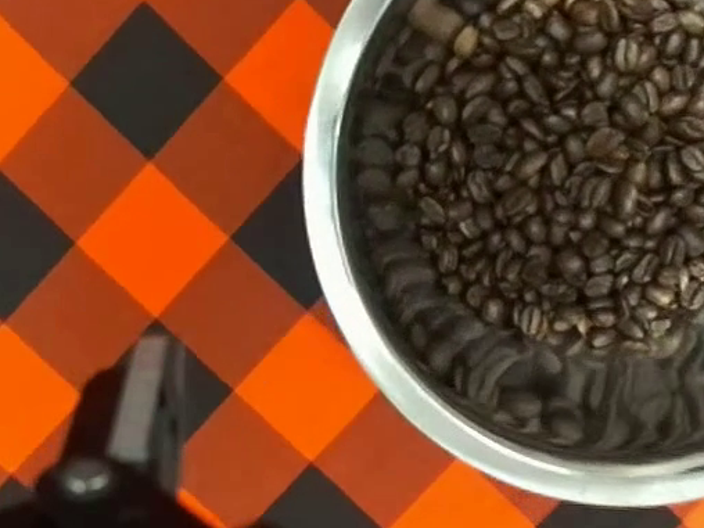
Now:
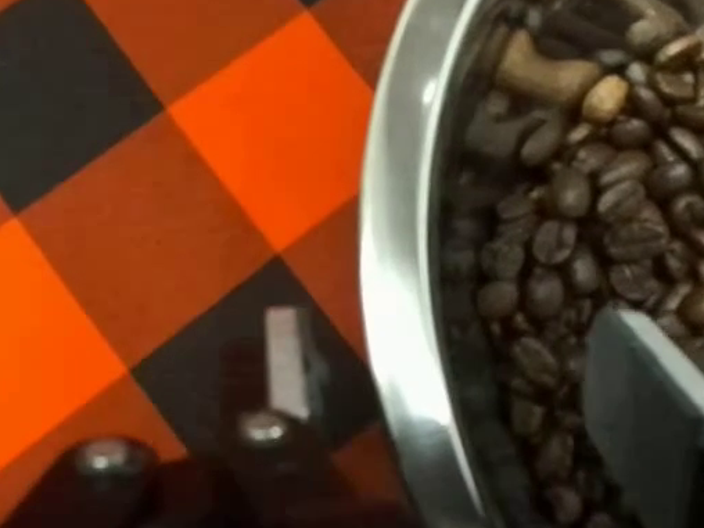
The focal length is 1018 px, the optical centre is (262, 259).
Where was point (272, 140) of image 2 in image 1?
[289, 88]
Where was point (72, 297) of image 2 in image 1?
[191, 203]
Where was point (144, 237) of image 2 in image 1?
[225, 161]
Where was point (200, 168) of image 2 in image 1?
[249, 113]
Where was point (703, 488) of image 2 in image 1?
on the gripper
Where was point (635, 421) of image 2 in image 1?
on the gripper
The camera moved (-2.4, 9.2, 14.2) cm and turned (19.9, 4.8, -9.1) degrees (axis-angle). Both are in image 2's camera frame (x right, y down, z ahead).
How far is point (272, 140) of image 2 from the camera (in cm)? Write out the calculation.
Match in image 1: (289, 88)
Lens distortion: small
Corrected for the turn = (289, 88) rotated by (-19.9, -4.8, 9.1) degrees = (202, 443)
Disparity in y = 443 − 140 = 303 px
Pixels from centre = 443 − 259 = 184 px
Depth = (focal length × move down − pixels from centre × move ahead) / disparity = (1018 × 9.2 − 184 × 14.2) / 303 = (9365.6 − 2612.8) / 303 = 6752.8 / 303 = 22.3 cm
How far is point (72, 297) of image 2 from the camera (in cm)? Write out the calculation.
Match in image 1: (191, 203)
Lens distortion: small
Corrected for the turn = (191, 203) rotated by (-19.9, -4.8, 9.1) degrees = (80, 547)
Disparity in y = 547 − 297 = 250 px
Pixels from centre = 547 − 259 = 288 px
Depth = (focal length × move down − pixels from centre × move ahead) / disparity = (1018 × 9.2 − 288 × 14.2) / 250 = (9365.6 − 4089.6) / 250 = 5276 / 250 = 21.1 cm
